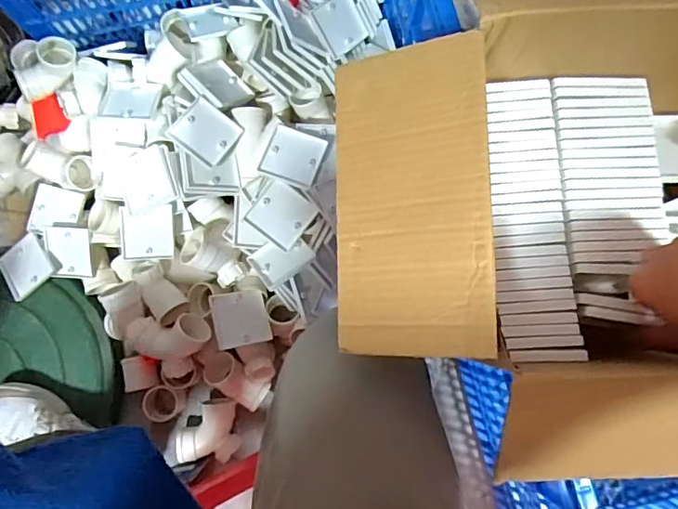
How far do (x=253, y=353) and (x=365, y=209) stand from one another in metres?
0.51

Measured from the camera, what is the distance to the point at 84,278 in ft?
2.84

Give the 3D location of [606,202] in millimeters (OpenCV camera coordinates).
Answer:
(227, -44, 446)

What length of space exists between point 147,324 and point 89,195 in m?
0.25

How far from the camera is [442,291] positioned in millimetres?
355

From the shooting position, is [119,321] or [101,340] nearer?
[119,321]

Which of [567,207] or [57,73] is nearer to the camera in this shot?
[567,207]

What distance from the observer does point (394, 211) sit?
37.4cm

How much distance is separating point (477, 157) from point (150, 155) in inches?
22.90

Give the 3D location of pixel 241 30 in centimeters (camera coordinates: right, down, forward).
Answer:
(-15.3, -35.4, 83.0)

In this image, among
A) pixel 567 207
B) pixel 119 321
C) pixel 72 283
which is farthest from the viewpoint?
pixel 72 283

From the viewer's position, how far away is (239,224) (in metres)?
0.80

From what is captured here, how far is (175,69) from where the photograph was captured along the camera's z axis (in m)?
0.81

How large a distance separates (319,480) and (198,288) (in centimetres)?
53.0

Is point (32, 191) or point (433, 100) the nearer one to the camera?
point (433, 100)

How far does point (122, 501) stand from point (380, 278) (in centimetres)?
20.7

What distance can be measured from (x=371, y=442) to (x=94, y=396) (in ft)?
2.13

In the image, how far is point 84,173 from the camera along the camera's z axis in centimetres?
83.5

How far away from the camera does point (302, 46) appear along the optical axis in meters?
0.80

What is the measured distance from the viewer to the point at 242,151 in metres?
0.81

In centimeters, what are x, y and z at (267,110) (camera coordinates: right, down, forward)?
(-11.4, -22.7, 83.1)

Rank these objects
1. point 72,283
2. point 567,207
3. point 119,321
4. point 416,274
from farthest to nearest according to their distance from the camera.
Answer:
point 72,283 > point 119,321 > point 567,207 > point 416,274

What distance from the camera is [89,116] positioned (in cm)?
81.1
